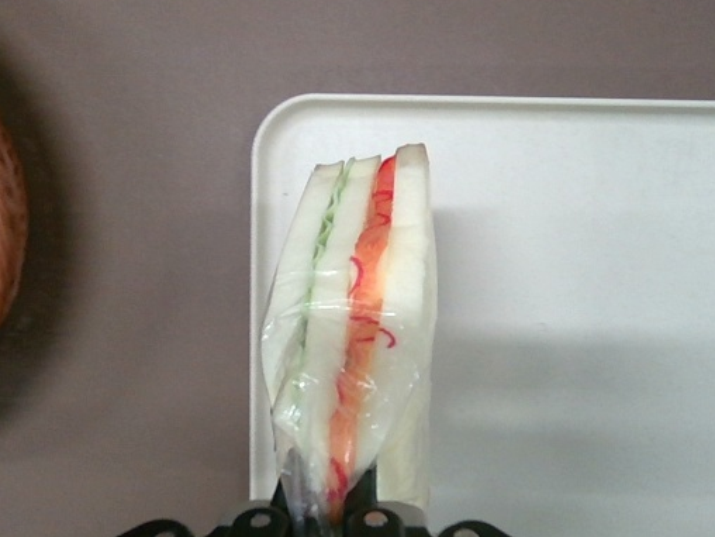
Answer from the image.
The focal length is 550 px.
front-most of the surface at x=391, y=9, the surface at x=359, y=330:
the surface at x=359, y=330
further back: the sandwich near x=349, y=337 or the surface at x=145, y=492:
the surface at x=145, y=492
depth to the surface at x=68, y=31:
32.3 centimeters
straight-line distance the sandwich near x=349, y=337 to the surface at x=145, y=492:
25.7 centimeters
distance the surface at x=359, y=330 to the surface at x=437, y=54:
20.0 centimeters
